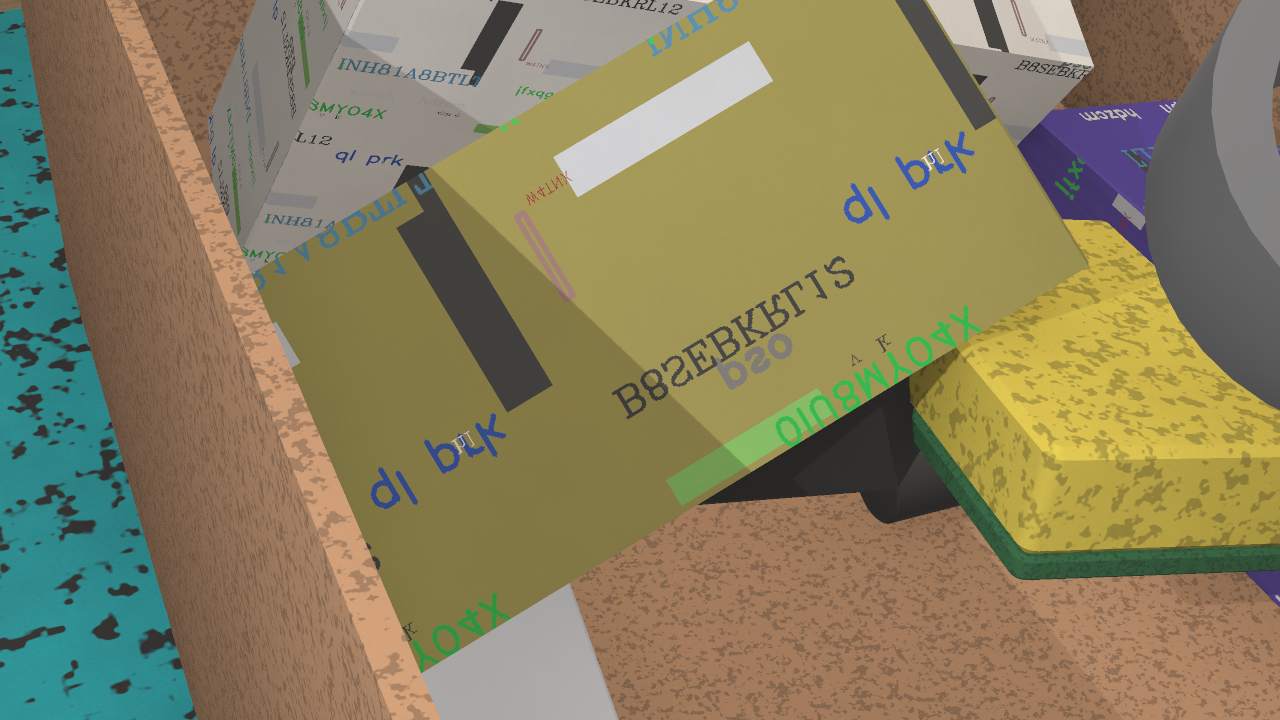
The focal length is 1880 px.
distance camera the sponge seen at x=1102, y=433 Depth: 38.4 centimetres.
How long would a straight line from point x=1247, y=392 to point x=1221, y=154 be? 6.6 centimetres or so.
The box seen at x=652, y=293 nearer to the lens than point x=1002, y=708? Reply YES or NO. YES
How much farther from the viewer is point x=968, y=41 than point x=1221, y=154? Roughly 12.8 centimetres.
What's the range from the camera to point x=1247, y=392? Around 41.1 centimetres.
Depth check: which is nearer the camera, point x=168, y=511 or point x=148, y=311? Point x=148, y=311, I think.
